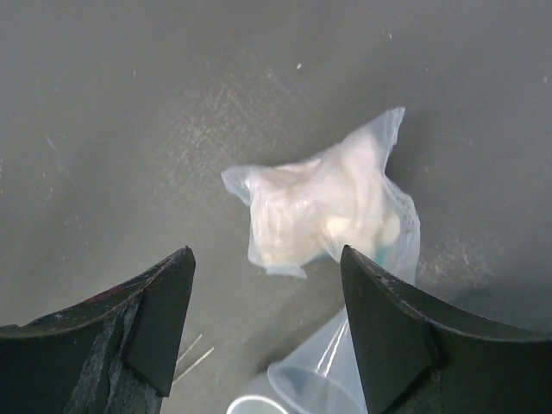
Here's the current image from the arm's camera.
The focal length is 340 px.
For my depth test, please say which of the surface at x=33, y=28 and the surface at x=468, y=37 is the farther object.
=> surface at x=33, y=28
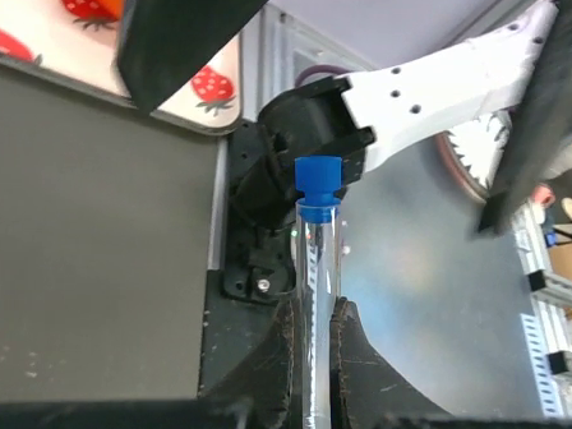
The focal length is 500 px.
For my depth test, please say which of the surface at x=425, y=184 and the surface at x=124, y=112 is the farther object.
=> surface at x=425, y=184
